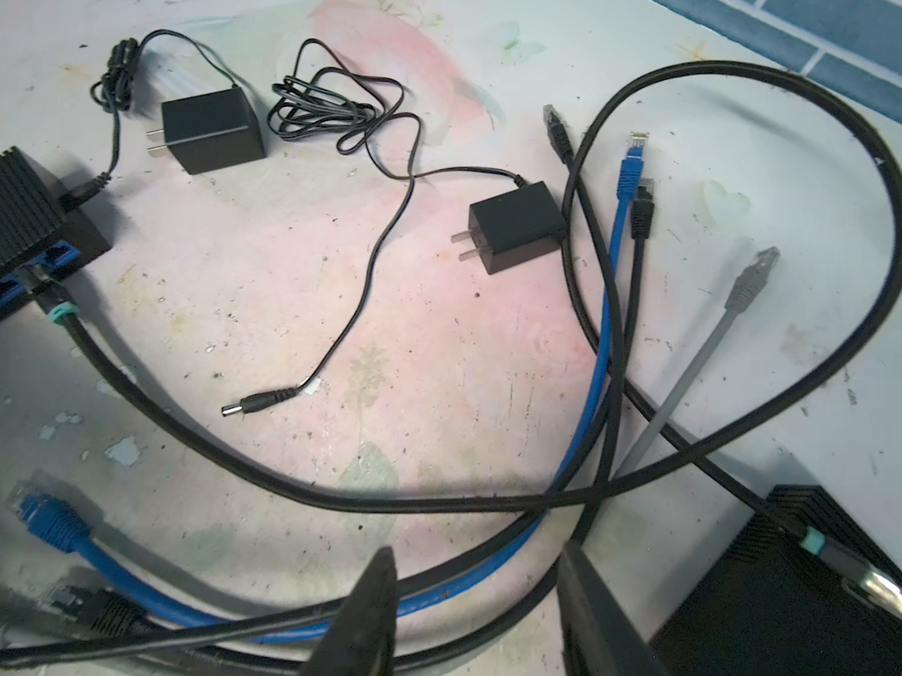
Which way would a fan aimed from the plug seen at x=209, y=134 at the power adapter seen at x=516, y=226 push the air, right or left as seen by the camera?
right
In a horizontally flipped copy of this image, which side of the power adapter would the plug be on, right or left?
right
